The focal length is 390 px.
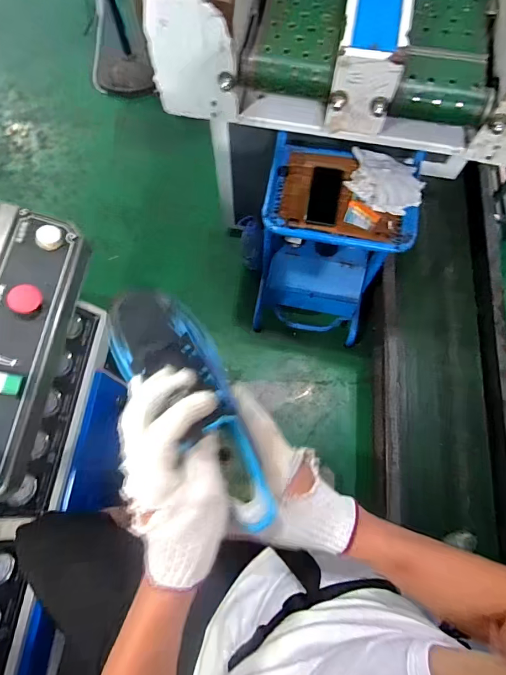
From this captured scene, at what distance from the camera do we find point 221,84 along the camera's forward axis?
2.164 feet

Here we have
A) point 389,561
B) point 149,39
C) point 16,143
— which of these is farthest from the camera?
point 16,143

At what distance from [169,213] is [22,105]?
0.88 metres

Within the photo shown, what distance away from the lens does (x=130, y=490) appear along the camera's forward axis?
0.28m

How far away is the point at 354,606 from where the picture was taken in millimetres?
421

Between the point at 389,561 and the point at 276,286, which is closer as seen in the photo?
the point at 389,561

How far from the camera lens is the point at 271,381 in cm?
145.5

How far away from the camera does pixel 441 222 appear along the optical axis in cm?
143.6

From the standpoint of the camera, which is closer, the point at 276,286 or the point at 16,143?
the point at 276,286

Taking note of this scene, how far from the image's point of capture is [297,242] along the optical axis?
1.30m

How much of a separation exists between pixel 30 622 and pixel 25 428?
43.0cm

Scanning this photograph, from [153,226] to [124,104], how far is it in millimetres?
743

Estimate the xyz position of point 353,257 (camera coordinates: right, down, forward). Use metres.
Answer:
(0.335, -0.267, 1.284)

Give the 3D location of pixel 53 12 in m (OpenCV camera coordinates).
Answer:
(-1.091, -1.774, 2.111)

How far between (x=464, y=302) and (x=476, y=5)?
2.918 ft

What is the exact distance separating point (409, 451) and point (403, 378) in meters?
0.23

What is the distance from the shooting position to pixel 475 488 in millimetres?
1168

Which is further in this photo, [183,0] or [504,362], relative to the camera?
[504,362]

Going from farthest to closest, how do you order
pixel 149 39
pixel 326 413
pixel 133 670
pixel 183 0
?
pixel 326 413
pixel 149 39
pixel 183 0
pixel 133 670

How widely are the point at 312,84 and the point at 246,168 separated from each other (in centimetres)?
61.9

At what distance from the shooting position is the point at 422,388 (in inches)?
48.75

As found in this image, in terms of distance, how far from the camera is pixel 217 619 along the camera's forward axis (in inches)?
19.52

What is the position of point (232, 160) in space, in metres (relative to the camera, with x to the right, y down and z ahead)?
(-0.064, -0.561, 1.224)
